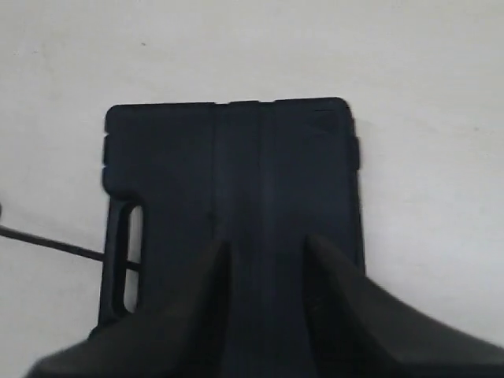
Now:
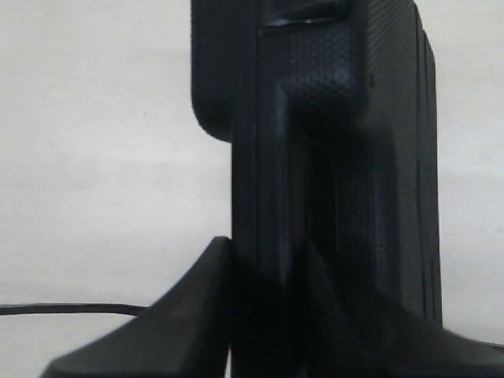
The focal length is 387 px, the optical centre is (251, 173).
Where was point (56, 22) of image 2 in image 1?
[222, 26]
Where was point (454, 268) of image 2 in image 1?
out of view
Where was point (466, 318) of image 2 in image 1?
out of view
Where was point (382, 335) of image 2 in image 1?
on the gripper
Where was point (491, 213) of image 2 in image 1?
out of view
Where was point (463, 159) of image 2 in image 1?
out of view
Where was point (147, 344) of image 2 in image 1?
on the gripper
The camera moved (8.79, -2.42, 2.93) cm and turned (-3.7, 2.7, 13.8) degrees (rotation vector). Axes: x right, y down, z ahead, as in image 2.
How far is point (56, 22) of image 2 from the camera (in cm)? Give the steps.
Match in image 1: (222, 26)
Lens distortion: small
Without the rotation = (222, 26) rotated by (3.7, -2.7, -13.8) degrees = (164, 10)
Shift in x = 164 - 56 = 108 px
Pixels from centre = 164 - 251 = -87 px
Depth = (focal length · move right - pixels from centre · move ahead) / shift = (387 · 8.79 - (-87) · 2.93) / 108 = (3401.73 - (-254.91)) / 108 = 3656.64 / 108 = 33.9 cm
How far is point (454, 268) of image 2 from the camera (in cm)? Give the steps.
Match in image 1: out of view, so can't triangulate
Estimated depth ≈ 28.9 cm
